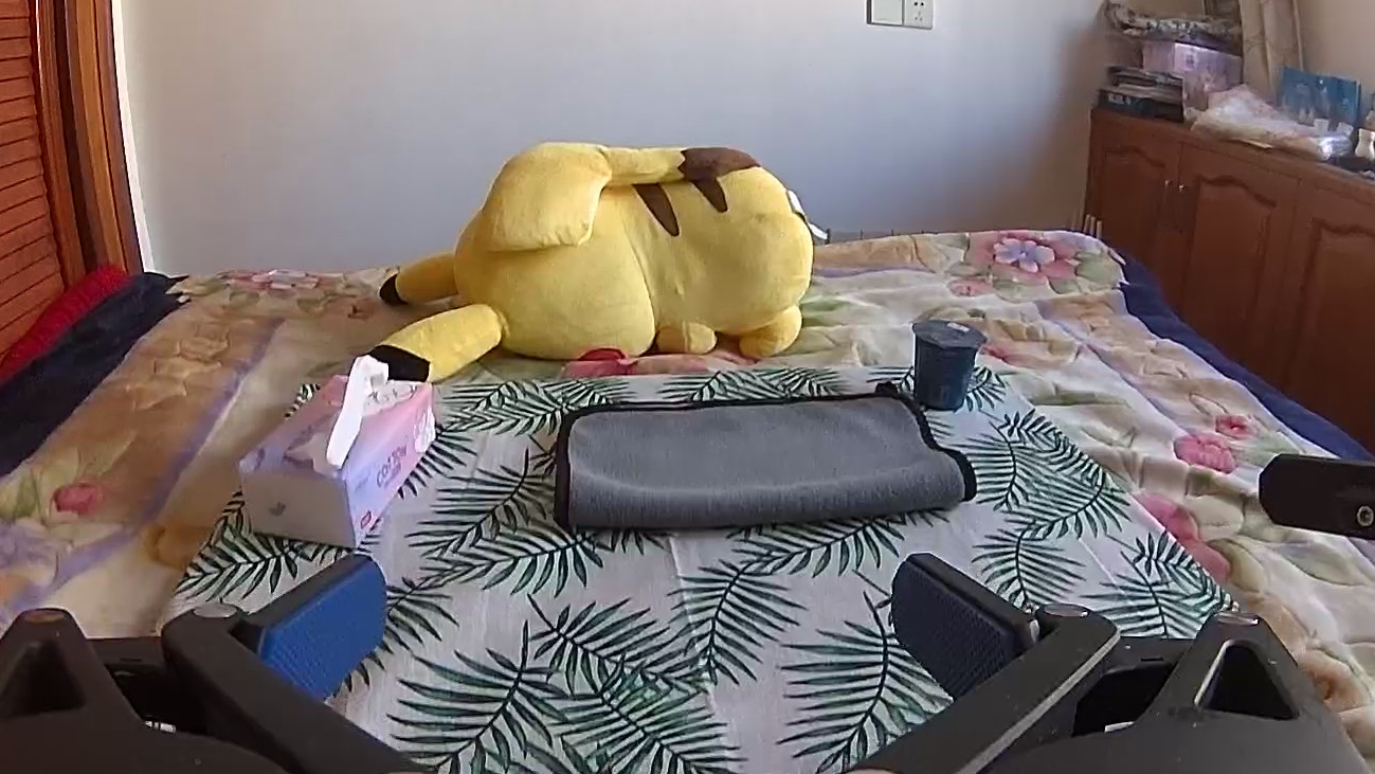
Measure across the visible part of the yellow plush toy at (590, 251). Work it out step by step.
True size ≈ 20.3 cm
Endpoints: (583, 144), (597, 349)
Size in pixels = √((597 − 583)² + (349 − 144)²) = 205 px
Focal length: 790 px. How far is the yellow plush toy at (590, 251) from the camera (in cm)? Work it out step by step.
Depth = focal length × true size / size in pixels = 790 × 20.3 / 205 = 78.2 cm
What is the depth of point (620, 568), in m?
0.445
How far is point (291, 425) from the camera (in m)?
0.492
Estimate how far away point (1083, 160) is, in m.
1.714
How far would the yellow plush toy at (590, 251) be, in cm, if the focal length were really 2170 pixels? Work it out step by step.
Depth = focal length × true size / size in pixels = 2170 × 20.3 / 205 = 214.9 cm
